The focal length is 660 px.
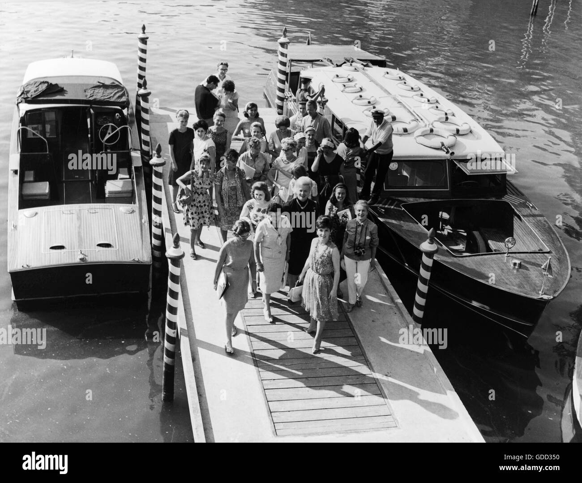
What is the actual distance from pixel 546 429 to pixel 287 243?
471 centimetres

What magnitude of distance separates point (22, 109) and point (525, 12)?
31.6 metres

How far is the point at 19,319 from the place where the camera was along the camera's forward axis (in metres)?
10.9

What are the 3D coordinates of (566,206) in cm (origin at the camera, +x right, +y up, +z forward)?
(688, 87, 1653)

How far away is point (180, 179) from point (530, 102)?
17.2 meters

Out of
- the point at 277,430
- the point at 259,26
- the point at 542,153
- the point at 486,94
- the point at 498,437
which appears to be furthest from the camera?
the point at 259,26

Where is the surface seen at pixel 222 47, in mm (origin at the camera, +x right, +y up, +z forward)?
(-2666, 7579, 25828)

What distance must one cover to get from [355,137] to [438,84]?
15049mm

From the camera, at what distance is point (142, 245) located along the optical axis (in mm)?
10953

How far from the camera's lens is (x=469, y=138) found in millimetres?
13078

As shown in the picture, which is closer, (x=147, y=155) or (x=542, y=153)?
(x=147, y=155)

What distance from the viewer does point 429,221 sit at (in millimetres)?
12578

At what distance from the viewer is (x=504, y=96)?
79.3 ft

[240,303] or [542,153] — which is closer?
[240,303]

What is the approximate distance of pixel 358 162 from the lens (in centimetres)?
1226

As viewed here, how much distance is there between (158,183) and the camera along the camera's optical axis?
37.5 ft

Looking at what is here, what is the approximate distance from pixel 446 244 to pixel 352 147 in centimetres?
285

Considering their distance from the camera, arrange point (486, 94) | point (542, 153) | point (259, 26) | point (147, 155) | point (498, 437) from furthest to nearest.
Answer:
point (259, 26)
point (486, 94)
point (542, 153)
point (147, 155)
point (498, 437)

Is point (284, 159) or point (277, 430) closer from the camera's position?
point (277, 430)

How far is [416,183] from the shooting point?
12.6 m

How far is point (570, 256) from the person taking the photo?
1415 centimetres

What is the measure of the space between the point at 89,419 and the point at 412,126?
8.10m

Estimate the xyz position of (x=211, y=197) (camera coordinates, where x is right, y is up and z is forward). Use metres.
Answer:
(-1.30, 0.72, 10.79)
